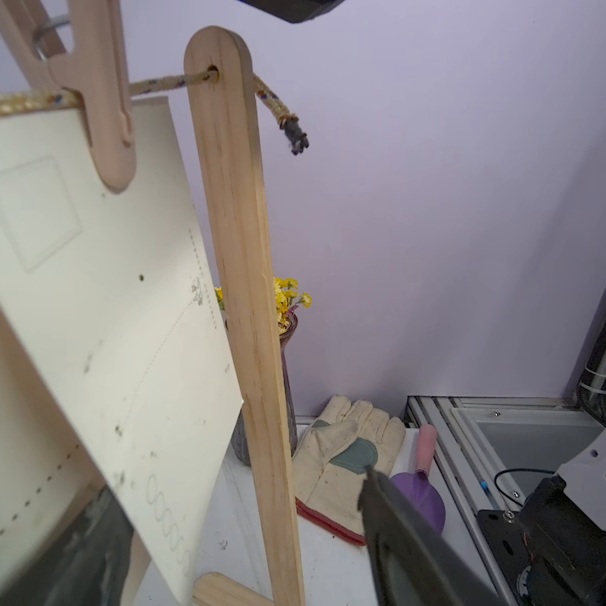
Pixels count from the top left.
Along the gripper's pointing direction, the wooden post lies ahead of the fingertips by 10.1 cm.
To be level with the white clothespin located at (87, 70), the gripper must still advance 3.3 cm.
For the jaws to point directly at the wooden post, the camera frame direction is up.
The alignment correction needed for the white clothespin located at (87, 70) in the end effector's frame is 4.0 cm to the left and 9.7 cm up.
